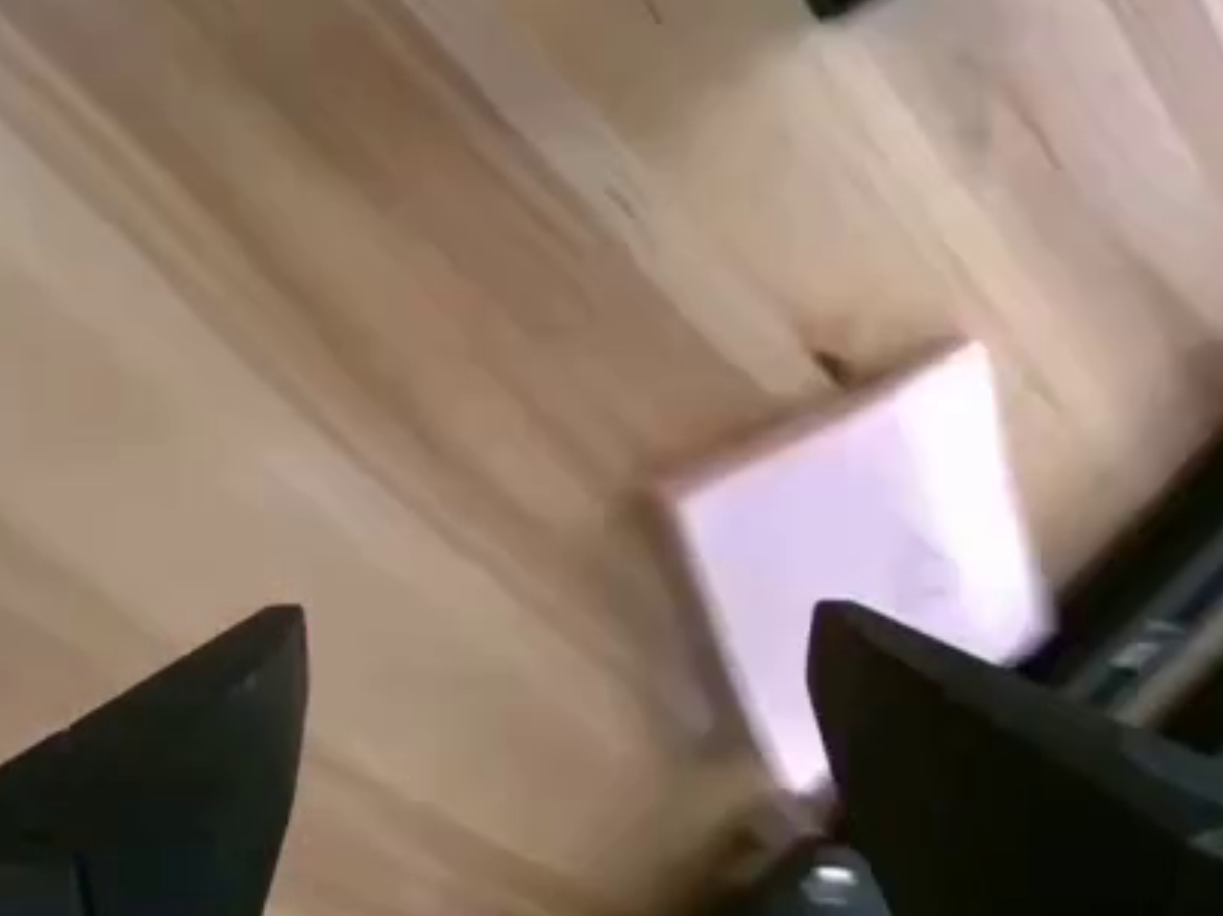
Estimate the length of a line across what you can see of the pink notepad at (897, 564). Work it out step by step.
Physical size ≈ 7.7 cm
Edges: (716, 648), (1019, 508)
Apparent size = √((1019 - 716)² + (648 - 508)²) = 334 px
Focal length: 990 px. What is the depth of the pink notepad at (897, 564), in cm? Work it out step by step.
Distance = focal length · physical size / apparent size = 990 · 7.7 / 334 = 22.8 cm
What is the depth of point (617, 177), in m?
0.18
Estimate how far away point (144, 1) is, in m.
0.16
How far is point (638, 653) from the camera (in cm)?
21.7
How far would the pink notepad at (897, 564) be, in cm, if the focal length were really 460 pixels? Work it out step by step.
Distance = focal length · physical size / apparent size = 460 · 7.7 / 334 = 10.6 cm
